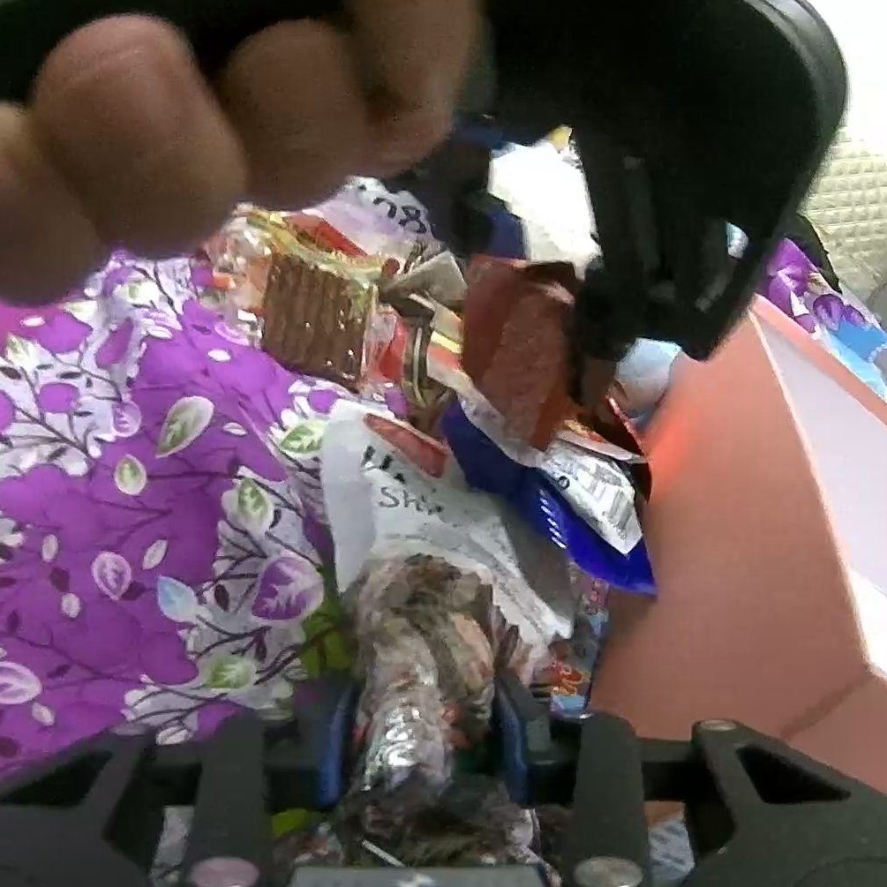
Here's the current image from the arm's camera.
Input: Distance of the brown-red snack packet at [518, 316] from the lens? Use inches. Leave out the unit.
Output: 6.9
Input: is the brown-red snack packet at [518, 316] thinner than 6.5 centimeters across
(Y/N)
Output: Y
